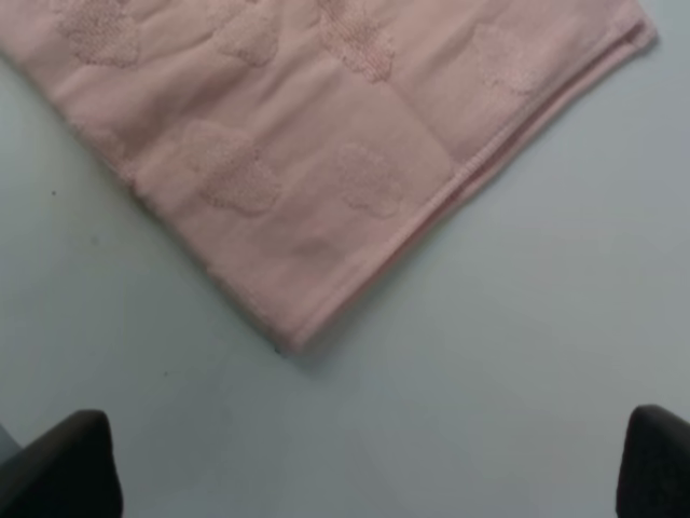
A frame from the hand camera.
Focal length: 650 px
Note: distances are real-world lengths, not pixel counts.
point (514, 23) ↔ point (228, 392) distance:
21.8 centimeters.
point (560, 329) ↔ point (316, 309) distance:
12.1 centimeters.
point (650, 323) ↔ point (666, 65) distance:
12.7 centimeters.
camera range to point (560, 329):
32.4 centimeters.
